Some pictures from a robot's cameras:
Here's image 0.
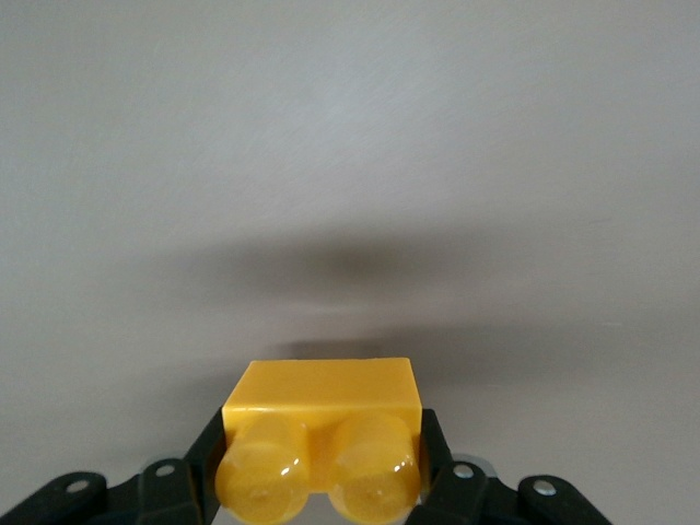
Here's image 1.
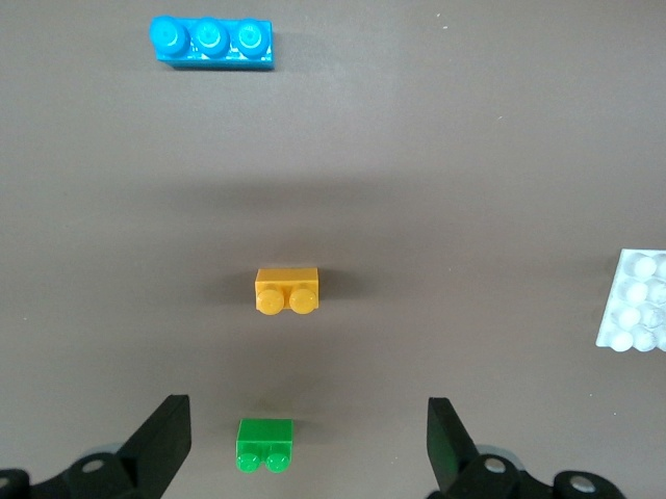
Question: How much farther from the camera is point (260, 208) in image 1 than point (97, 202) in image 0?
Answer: 0.218 m

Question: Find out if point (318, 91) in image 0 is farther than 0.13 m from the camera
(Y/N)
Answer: Y

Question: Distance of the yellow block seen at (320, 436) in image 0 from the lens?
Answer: 0.132 m

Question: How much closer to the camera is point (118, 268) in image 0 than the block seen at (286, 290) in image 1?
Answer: 0.204 m

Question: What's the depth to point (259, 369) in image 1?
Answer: 0.468 m

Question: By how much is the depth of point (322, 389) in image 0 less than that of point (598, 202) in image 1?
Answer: 0.303 m

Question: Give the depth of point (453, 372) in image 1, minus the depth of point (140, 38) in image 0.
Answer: 0.317 m

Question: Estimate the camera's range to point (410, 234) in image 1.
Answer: 0.434 m

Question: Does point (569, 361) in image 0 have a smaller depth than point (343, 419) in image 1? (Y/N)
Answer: Y

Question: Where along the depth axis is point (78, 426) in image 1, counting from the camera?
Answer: 0.469 m

